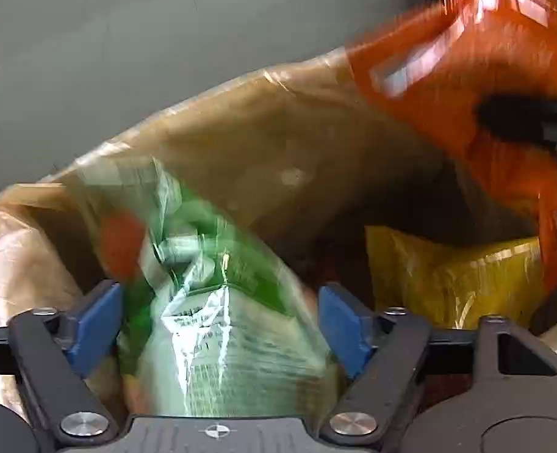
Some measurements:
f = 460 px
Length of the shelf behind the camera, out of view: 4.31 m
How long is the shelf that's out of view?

It is 4.31 m long.

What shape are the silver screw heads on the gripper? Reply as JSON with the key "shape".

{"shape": "round"}

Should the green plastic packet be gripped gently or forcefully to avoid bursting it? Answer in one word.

Gently

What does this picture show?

A gripper's view into an open brown bag holding shiny green and yellow plastic packets, with an orange-red packet at the upper right.

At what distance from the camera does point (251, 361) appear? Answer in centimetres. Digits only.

11.5

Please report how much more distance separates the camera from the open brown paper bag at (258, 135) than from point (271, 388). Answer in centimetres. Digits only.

11.3

